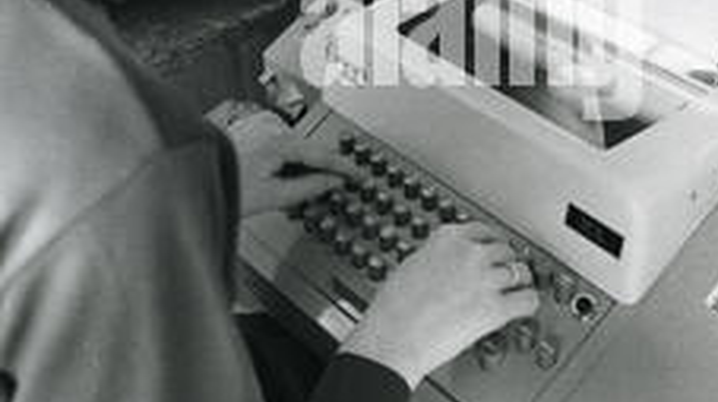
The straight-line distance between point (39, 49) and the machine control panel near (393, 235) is 0.39 m.
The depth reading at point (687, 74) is 1.26 m.
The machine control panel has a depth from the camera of 1.27 m.
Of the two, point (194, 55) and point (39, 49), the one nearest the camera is point (39, 49).
